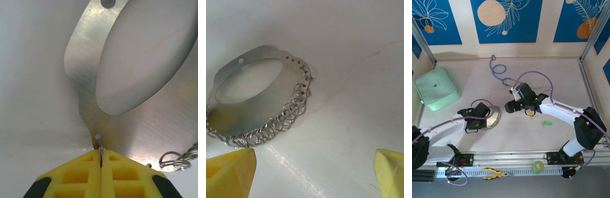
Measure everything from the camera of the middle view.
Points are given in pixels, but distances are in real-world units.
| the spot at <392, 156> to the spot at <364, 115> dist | 0.110 meters. |
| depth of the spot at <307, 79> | 0.216 meters. |
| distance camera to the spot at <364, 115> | 0.184 meters. |
